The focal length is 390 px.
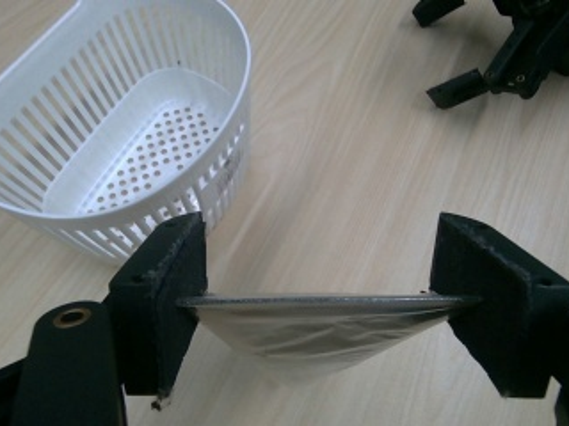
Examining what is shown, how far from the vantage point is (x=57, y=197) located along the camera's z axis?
9.87 inches

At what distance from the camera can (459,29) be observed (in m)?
0.36

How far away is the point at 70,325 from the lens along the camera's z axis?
0.214ft

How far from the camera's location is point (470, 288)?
0.282ft

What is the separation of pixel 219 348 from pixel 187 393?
0.100 feet

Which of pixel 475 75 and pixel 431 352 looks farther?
pixel 475 75

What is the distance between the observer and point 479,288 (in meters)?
0.08

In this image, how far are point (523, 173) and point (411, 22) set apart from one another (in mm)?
176

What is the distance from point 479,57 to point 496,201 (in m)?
0.15

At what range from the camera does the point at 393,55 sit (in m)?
0.35

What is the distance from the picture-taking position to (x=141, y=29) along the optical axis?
25.1cm

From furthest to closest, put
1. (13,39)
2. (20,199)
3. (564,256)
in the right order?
1. (13,39)
2. (564,256)
3. (20,199)

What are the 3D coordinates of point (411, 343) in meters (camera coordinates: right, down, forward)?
(0.081, 0.083, 0.245)

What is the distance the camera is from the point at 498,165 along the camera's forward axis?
0.988 feet

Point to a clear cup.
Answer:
(319, 329)

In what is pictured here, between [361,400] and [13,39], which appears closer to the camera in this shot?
[361,400]

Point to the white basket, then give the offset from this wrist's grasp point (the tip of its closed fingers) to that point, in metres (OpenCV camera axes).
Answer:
(100, 134), offset (-0.138, -0.062, 0.153)

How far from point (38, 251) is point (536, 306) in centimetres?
28.6

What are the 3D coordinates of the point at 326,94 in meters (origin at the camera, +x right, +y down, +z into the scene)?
(0.035, -0.099, 0.324)
